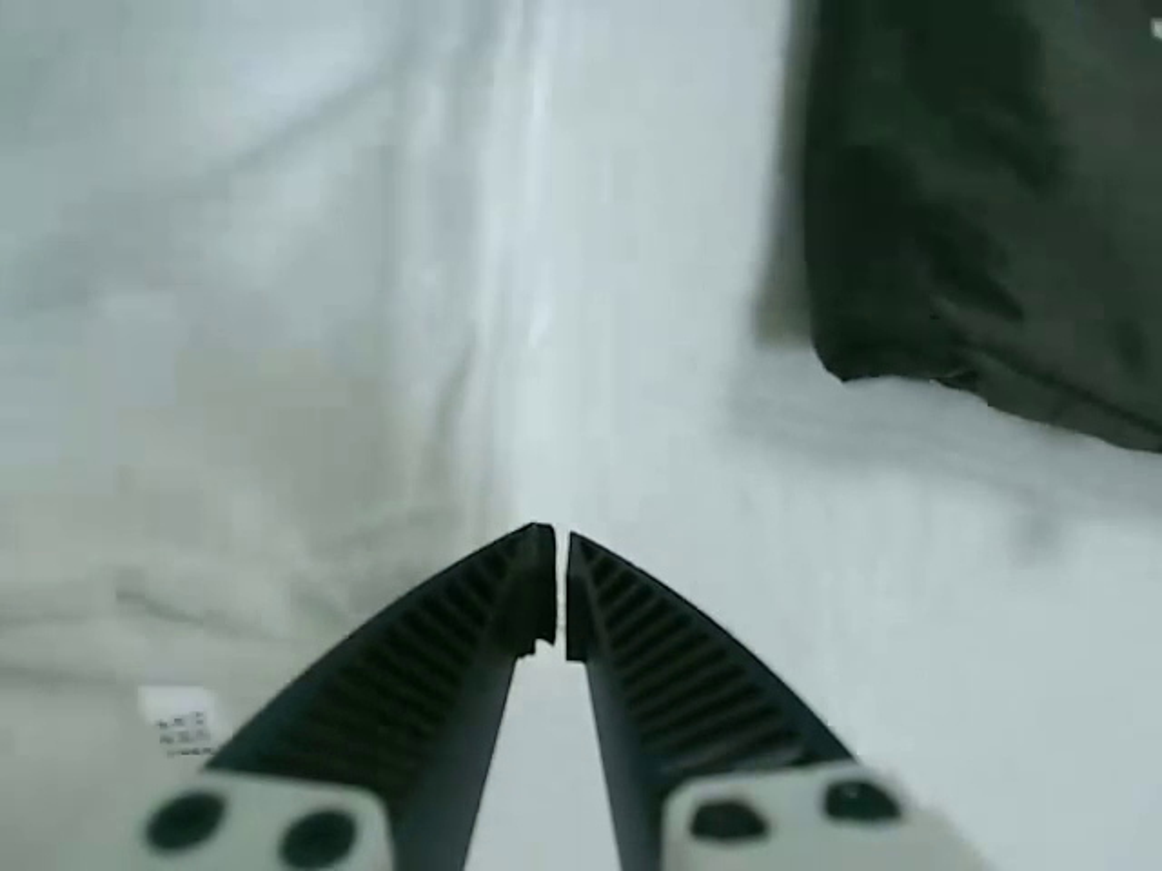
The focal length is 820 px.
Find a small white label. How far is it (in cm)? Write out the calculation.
Position in the image: (184, 715)
Edge pixels: (147, 721), (222, 721)
Span in pixels = 222 - 147 = 75 px
True span ≈ 1.4 cm
Distance = focal length * true span / span in pixels = 820 * 1.4 / 75 = 15.3 cm
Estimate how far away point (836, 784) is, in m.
0.078
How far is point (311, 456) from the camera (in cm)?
16.3
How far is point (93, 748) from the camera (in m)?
0.155
